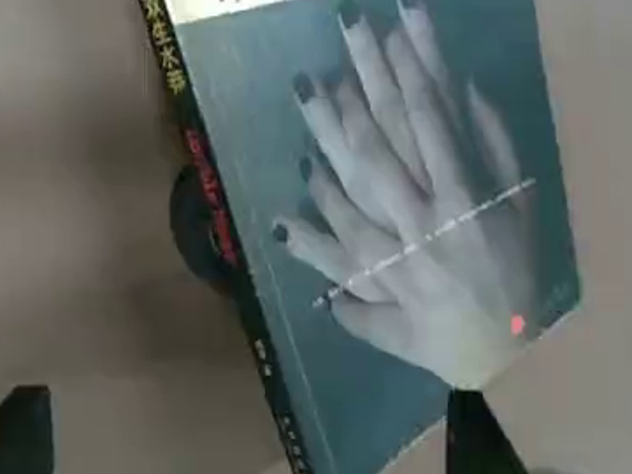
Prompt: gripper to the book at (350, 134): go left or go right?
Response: From what I can see, right.

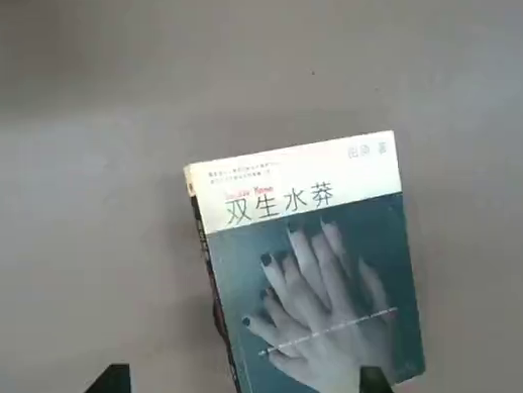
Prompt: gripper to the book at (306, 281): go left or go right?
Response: From what I can see, right.

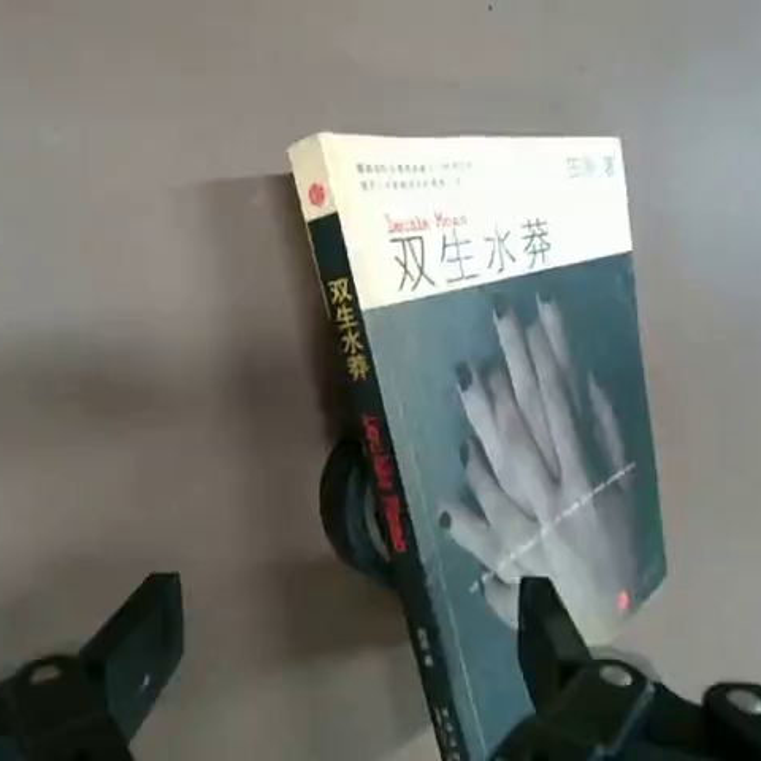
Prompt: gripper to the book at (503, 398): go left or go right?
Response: From what I can see, right.

